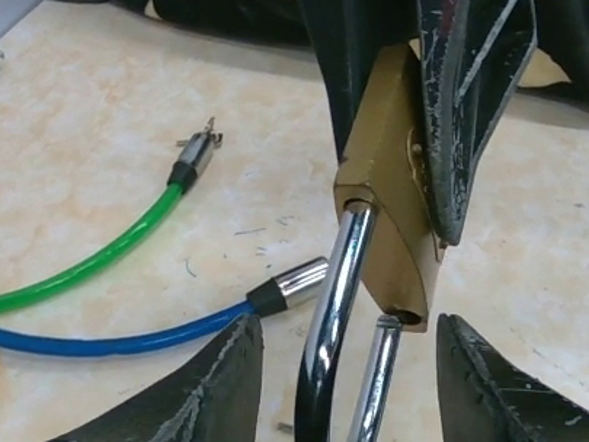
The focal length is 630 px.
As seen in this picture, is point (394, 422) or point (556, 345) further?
point (556, 345)

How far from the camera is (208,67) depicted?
65.5 cm

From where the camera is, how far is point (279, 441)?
374mm

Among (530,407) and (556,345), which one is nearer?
(530,407)

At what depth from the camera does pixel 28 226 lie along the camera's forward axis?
51.9cm

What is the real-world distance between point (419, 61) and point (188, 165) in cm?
38.0

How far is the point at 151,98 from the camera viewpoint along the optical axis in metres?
0.628

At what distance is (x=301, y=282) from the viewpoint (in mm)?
431

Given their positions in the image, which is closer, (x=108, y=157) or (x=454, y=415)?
(x=454, y=415)

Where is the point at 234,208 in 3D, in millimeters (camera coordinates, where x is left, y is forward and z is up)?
(47, 514, 9)

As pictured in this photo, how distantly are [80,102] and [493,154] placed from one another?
0.394m

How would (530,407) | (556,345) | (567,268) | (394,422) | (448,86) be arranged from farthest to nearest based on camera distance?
1. (567,268)
2. (556,345)
3. (394,422)
4. (448,86)
5. (530,407)

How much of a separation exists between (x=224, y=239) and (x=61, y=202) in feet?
0.485

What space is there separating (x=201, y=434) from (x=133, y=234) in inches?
16.38

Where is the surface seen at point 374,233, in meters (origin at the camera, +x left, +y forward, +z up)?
(-0.019, 0.147, -0.003)

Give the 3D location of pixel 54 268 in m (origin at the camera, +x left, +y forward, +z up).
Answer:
(0.178, 0.485, -0.036)

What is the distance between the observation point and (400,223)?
0.151m

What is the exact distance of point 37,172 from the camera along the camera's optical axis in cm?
56.5

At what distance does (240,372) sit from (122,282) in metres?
0.373

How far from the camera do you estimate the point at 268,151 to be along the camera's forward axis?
558 mm

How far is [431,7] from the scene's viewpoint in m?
0.150

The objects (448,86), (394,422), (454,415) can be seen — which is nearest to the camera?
(454,415)

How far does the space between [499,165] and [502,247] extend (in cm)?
9.2
